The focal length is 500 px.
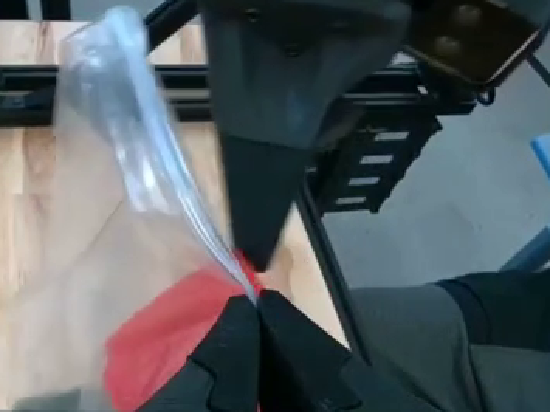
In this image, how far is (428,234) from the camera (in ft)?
5.891

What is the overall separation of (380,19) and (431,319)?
2.051 ft

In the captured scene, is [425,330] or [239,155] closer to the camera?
[239,155]

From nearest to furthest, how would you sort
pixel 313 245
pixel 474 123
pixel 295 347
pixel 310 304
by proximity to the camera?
pixel 295 347
pixel 310 304
pixel 313 245
pixel 474 123

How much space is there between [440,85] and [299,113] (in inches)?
22.32

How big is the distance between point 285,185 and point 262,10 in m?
0.050

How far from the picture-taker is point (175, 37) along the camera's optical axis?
64.6cm

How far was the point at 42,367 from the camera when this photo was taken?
356 mm

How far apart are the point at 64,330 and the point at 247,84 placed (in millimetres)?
308

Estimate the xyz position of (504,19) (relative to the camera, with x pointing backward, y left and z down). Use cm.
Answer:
(-18.2, -7.6, -6.2)

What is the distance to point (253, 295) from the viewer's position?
0.111 metres

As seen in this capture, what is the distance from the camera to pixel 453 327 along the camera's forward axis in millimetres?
701

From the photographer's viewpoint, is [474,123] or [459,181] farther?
[474,123]

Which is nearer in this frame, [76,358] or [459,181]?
[76,358]

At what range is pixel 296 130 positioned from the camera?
15.4 centimetres

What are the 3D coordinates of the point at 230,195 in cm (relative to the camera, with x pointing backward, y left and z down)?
(-15.4, 1.4, -0.3)

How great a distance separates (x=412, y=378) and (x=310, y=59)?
23.43 inches

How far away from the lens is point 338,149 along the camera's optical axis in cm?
67.5

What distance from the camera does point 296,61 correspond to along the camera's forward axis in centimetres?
15.5

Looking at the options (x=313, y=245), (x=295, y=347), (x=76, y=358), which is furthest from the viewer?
(x=313, y=245)

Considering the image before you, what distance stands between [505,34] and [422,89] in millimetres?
520

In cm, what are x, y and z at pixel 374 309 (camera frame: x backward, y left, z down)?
(-70.7, -13.4, 14.2)

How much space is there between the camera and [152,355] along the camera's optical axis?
12.8 centimetres
